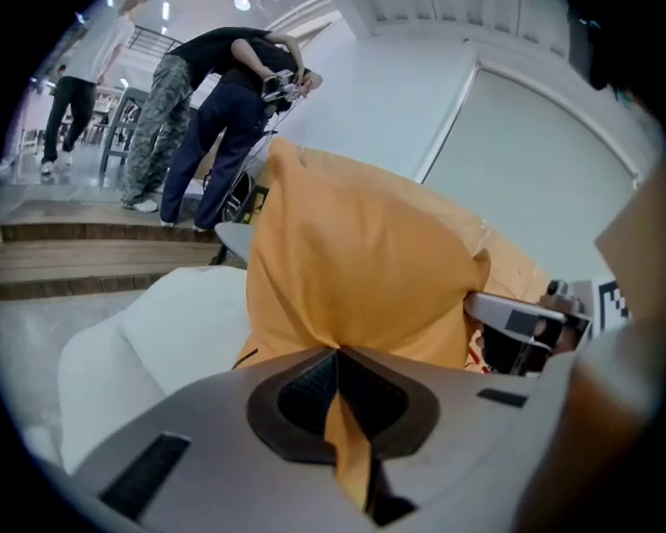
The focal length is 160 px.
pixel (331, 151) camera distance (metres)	0.937
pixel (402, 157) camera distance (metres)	0.726
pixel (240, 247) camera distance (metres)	0.472
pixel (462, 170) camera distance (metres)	0.706
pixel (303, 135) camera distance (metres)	1.062
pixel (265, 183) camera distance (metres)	1.138
